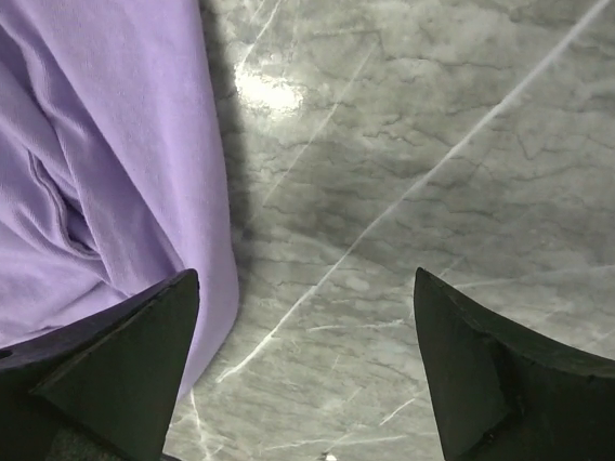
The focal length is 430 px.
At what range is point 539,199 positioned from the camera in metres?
0.142

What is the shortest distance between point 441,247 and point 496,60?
0.069 meters

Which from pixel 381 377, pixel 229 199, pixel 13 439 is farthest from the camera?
pixel 381 377

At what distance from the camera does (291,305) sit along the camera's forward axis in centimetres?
19.9

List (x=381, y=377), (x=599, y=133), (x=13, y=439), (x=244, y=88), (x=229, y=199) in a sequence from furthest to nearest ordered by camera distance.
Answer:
1. (x=381, y=377)
2. (x=229, y=199)
3. (x=244, y=88)
4. (x=599, y=133)
5. (x=13, y=439)

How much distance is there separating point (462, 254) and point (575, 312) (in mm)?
49

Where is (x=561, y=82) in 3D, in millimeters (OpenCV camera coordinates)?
(76, -44, 123)

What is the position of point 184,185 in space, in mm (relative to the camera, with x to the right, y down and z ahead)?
(-47, -17, 163)

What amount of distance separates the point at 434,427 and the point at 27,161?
0.743 ft

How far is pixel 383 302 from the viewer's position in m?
0.183

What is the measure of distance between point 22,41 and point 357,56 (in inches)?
4.84

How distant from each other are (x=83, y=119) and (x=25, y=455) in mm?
134

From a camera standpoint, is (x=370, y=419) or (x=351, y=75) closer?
(x=351, y=75)

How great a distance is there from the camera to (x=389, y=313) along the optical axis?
0.186 meters

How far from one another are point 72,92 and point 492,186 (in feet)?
0.524

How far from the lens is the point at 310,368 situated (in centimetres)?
21.8

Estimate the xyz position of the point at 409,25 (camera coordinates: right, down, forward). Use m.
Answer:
(0.031, -0.062, 0.127)

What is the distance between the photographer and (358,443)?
23.9 centimetres

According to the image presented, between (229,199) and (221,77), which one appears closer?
(221,77)

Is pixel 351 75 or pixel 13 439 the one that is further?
pixel 351 75

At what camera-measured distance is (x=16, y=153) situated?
181mm

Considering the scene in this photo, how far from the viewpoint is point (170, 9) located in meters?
0.137

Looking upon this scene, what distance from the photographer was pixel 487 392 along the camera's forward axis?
8.1cm
